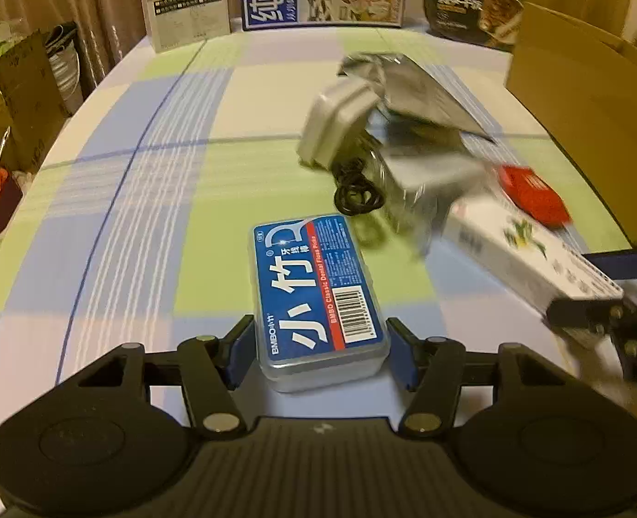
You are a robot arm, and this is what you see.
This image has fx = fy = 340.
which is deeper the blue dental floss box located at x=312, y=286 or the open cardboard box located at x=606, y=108 It's the open cardboard box.
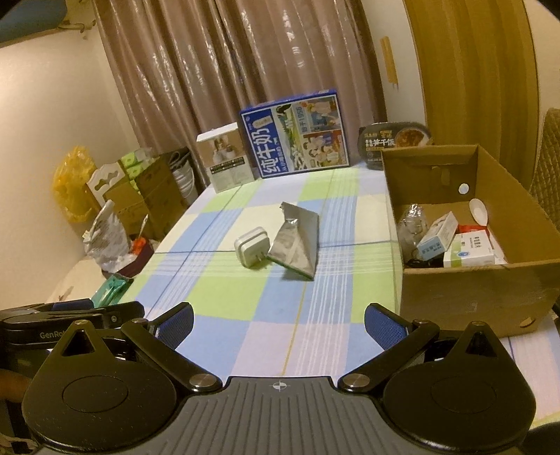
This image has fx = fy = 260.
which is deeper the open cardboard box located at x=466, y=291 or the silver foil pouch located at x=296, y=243 It's the silver foil pouch.
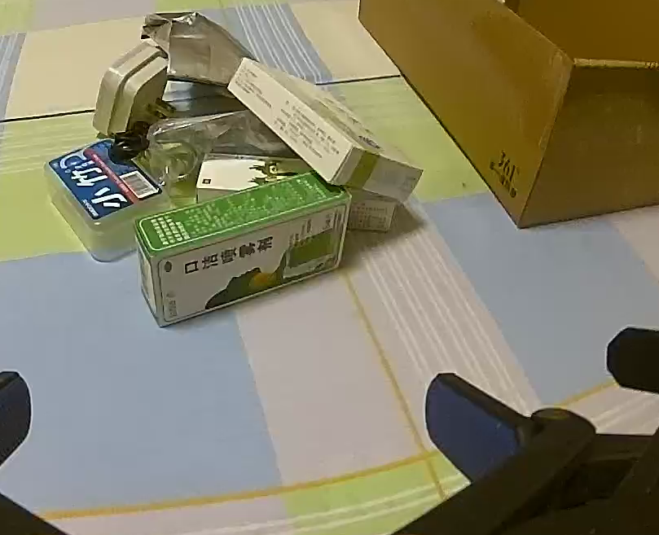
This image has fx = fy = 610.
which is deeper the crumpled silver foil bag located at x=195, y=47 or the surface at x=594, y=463 It's the crumpled silver foil bag located at x=195, y=47.
